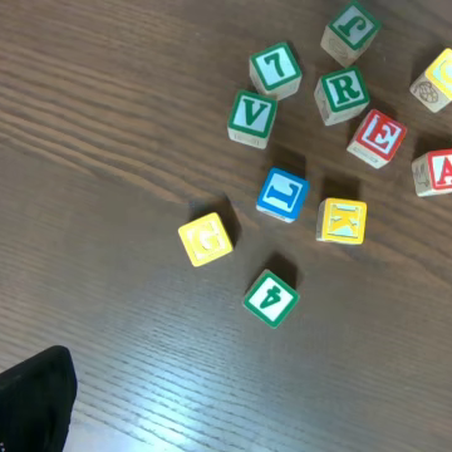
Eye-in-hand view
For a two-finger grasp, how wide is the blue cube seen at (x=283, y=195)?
About 31 mm
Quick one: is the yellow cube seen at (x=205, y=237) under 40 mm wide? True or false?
True
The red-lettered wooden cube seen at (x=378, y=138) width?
About 32 mm
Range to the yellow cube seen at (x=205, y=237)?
About 287 mm
